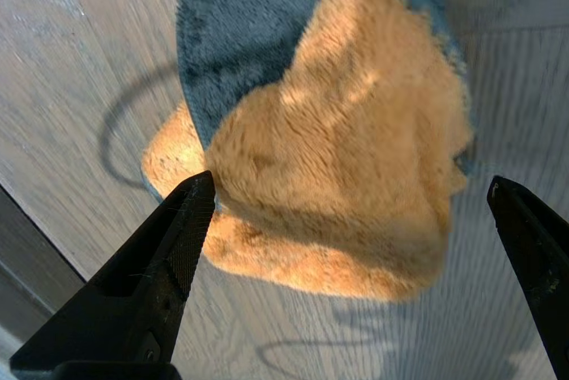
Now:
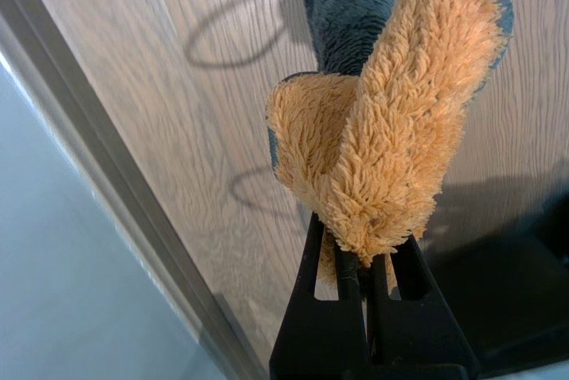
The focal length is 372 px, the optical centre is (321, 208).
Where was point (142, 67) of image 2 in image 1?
[106, 206]
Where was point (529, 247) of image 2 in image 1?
out of view
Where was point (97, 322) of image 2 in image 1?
out of view
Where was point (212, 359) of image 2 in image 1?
out of view
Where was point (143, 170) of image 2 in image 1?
hidden
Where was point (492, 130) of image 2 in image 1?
out of view
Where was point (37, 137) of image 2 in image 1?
out of view
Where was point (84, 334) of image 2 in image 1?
out of view
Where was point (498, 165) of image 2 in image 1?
out of view
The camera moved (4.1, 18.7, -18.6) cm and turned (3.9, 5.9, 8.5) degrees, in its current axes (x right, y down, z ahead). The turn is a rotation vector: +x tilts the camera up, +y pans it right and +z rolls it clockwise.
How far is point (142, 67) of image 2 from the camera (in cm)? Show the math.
Same point in image 1: (106, 206)
Lens distortion: small
Corrected for the turn = (106, 206) rotated by (-3.9, -5.9, -8.5) degrees = (55, 269)
Shift in y = 269 - 67 = 202 px
Pixels from centre = 269 - 208 = 61 px
Depth = (focal length * move down - pixels from centre * move ahead) / shift = (372 * 18.7 - 61 * (-18.6)) / 202 = (6956.4 - (-1134.6)) / 202 = 8091 / 202 = 40.1 cm
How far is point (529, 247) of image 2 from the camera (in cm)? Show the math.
Same point in image 1: out of view, so can't triangulate
Depth by eye ~ 48.6 cm
